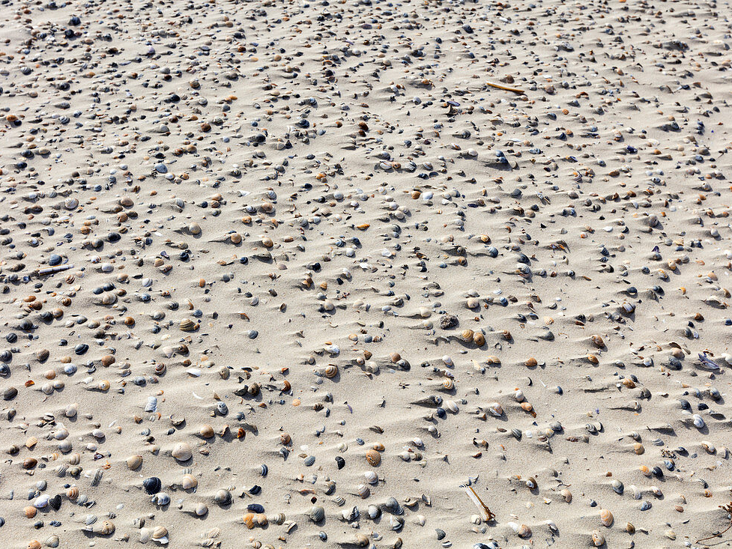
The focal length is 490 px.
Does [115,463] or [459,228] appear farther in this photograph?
[459,228]

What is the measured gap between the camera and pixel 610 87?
5443mm

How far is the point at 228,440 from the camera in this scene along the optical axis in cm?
275

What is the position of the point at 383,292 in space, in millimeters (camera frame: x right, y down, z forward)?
(126, 129, 3518)

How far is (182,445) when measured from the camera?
2.69 metres

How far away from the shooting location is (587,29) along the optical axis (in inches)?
245

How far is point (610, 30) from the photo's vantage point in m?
6.20

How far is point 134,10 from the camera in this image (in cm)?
607

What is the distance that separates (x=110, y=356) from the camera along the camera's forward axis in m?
3.06

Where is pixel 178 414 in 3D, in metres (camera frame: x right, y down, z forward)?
(-1.09, 0.82, 2.83)

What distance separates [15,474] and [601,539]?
10.1 feet

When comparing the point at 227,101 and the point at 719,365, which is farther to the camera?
the point at 227,101

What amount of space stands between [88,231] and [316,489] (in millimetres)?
2680

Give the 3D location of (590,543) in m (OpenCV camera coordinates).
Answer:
(1.13, 1.36, 2.52)

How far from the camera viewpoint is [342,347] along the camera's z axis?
3.19m

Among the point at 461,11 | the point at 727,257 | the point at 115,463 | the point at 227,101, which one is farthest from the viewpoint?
the point at 461,11

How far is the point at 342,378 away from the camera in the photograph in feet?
10.1

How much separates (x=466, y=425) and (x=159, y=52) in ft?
16.9

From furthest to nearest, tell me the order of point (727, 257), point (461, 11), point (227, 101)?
point (461, 11) > point (227, 101) > point (727, 257)

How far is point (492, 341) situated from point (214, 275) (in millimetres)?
2012

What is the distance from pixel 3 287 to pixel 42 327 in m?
0.52

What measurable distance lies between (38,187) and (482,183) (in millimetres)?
3813
